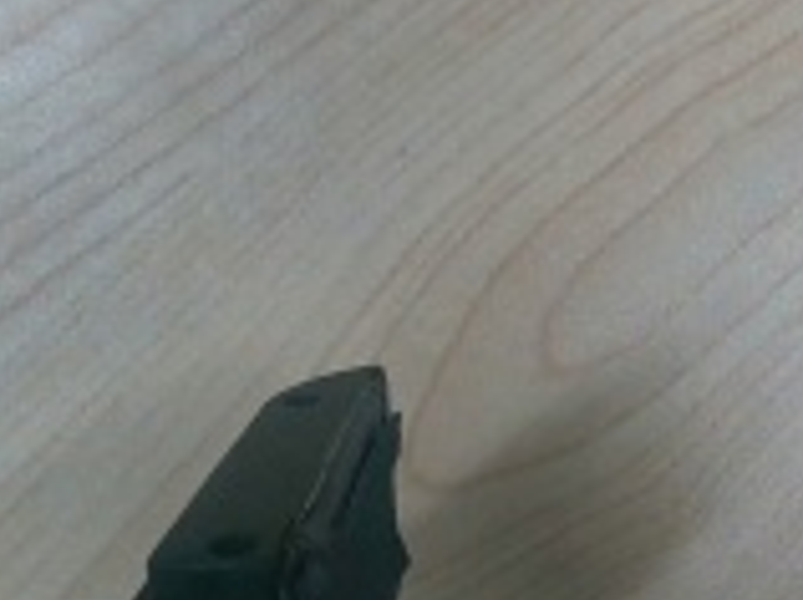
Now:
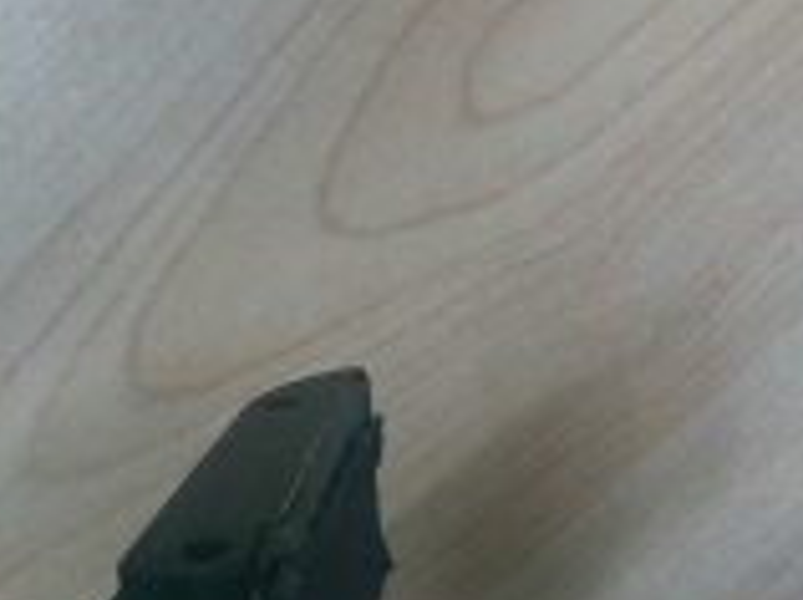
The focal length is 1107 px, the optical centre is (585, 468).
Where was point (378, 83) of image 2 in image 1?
[459, 341]
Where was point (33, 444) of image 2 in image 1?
out of view
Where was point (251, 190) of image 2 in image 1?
hidden
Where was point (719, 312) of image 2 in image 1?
[795, 549]
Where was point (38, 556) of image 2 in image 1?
out of view
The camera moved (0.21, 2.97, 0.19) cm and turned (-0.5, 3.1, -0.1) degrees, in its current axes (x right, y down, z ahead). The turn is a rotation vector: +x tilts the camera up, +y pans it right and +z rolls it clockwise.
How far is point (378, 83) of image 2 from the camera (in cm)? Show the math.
Same point in image 1: (459, 341)
Lens distortion: small
Without the rotation = (459, 341) rotated by (0.5, -3.1, 0.1) degrees = (398, 330)
Disparity in y = 330 - 83 = 247 px
Pixels from centre = 330 - 468 = -138 px
Depth = (focal length · move down - pixels from centre · move ahead) / disparity = (1107 · 2.97 - (-138) · 0.19) / 247 = (3287.79 - (-26.22)) / 247 = 3314.01 / 247 = 13.4 cm
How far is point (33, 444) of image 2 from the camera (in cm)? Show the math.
Same point in image 1: out of view, so can't triangulate
Depth ≈ 12.9 cm
